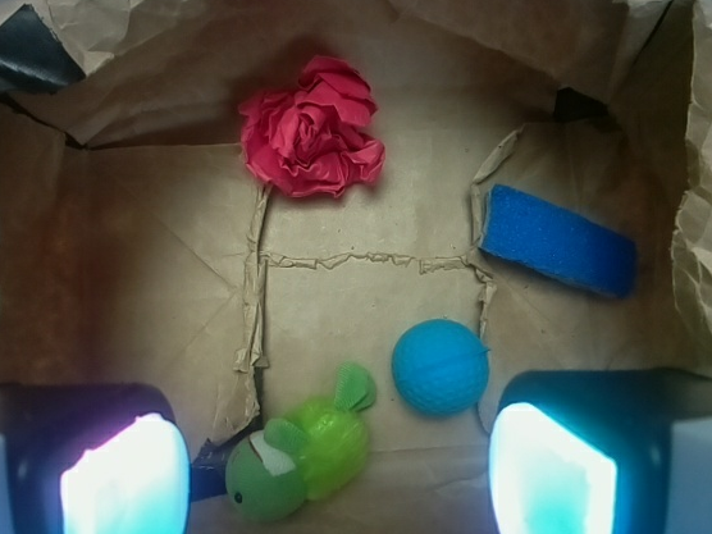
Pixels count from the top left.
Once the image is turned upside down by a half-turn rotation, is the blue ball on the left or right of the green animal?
left

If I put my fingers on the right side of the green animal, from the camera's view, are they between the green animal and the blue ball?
yes

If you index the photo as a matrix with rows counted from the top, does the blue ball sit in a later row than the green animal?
no

